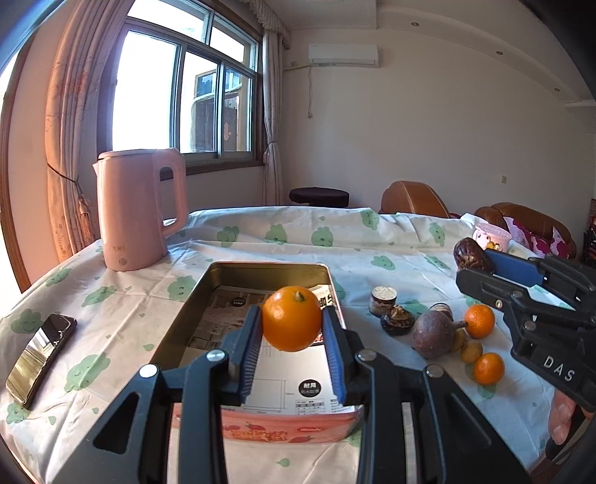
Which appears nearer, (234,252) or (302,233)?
(234,252)

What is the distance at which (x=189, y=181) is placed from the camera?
1359 millimetres

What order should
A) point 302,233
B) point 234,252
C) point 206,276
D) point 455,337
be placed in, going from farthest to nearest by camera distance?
point 302,233 > point 234,252 > point 206,276 > point 455,337

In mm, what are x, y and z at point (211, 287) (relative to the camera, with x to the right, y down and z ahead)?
(-104, 42, 280)

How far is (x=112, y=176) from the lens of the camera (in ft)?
0.908

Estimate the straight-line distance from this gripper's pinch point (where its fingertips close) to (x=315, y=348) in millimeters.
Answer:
100

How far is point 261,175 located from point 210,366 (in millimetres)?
2420

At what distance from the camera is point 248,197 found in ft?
7.057

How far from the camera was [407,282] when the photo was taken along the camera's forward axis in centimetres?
32.6

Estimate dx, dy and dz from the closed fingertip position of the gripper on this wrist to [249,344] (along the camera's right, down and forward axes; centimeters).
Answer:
(-1.7, 0.1, -4.4)

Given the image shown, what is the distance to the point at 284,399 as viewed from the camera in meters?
0.157

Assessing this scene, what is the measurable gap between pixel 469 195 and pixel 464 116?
945 mm

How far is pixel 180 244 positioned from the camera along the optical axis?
43.2 cm

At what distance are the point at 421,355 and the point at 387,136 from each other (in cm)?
253.1

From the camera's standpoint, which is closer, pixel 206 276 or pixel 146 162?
pixel 206 276

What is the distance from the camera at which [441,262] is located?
39.4 cm

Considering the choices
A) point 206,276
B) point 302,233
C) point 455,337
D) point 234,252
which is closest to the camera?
point 455,337

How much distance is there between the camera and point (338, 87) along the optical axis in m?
2.018

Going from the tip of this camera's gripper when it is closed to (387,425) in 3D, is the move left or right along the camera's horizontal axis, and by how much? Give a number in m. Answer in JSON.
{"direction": "right", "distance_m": 0.026}

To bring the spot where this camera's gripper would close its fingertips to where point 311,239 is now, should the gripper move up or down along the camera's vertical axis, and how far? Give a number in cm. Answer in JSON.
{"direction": "up", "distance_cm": 6.4}

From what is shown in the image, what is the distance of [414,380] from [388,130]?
8.654 feet

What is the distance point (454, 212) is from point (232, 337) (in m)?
2.847

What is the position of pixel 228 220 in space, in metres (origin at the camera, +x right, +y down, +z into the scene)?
(-0.132, -0.072, 0.460)

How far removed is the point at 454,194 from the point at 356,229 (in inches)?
95.88

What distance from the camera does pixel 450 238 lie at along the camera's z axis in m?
0.457

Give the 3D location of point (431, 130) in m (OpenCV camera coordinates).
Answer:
(1.536, -1.370, 1.885)

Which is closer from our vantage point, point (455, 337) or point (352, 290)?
point (455, 337)
